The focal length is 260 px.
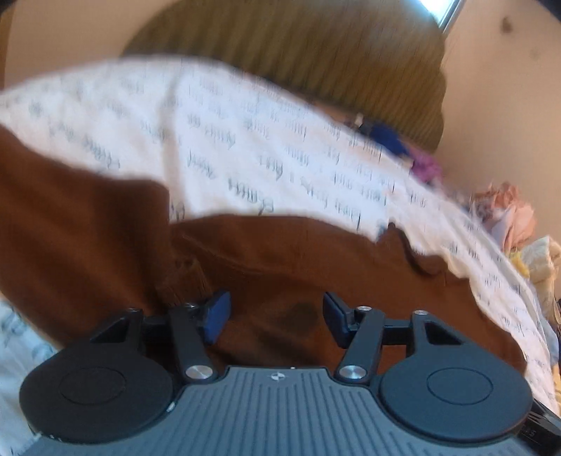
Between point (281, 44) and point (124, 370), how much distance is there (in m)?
0.993

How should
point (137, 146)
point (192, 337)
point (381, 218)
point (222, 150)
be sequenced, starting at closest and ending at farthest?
point (192, 337) → point (137, 146) → point (222, 150) → point (381, 218)

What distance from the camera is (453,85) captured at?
4.199ft

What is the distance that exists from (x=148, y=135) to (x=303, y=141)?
20.7 centimetres

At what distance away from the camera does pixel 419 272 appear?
0.243 m

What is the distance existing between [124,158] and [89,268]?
0.100m

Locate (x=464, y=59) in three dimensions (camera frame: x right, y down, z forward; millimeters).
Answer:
(1295, -1222, 1131)

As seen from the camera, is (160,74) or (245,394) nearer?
(245,394)

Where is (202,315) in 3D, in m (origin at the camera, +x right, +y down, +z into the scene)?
(-0.029, 0.031, 0.095)

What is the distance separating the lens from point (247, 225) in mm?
171

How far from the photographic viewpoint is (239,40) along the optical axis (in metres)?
0.674

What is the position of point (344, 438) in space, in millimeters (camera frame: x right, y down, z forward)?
(13, 40, 39)

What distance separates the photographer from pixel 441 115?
1453 mm

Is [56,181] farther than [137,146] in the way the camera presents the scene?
No

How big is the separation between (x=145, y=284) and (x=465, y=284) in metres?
0.349

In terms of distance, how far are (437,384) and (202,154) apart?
22.4cm

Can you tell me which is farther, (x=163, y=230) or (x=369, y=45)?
(x=369, y=45)

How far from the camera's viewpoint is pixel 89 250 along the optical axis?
0.349ft

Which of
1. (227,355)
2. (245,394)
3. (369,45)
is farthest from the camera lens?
(369,45)

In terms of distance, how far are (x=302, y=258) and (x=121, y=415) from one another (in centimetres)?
14.8

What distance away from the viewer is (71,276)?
0.093 meters

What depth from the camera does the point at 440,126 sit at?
1.546 m

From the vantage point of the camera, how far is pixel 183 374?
0.059m
